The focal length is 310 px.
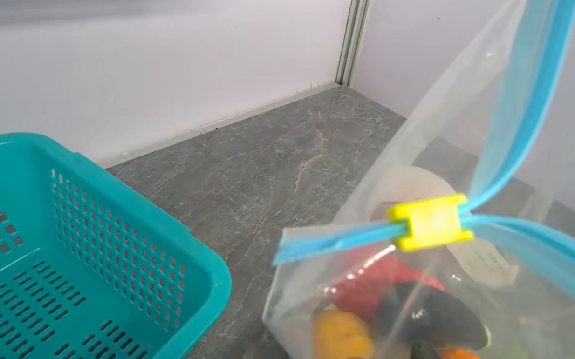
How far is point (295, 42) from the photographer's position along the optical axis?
65.0 centimetres

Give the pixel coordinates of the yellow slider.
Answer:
(431, 223)

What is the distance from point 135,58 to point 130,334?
0.328 meters

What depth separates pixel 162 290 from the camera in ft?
0.890

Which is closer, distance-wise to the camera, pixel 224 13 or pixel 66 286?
pixel 66 286

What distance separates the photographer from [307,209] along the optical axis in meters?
0.434

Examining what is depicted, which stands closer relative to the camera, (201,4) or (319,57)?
(201,4)

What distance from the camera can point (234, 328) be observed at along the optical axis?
12.07 inches

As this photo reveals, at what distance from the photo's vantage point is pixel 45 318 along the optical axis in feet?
0.987

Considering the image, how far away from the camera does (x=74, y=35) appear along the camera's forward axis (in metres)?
0.398

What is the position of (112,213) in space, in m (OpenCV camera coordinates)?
(-0.140, 0.027, 0.278)

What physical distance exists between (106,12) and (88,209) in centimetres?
24.0

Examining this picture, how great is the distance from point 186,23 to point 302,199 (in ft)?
0.954

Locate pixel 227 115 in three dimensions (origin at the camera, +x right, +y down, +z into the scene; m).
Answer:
(-0.107, -0.113, 0.616)

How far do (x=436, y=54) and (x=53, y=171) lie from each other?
667 mm

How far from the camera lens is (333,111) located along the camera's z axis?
2.156 ft

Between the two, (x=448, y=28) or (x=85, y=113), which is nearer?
(x=85, y=113)

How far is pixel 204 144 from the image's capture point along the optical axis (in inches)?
20.43

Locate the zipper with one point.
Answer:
[523, 116]
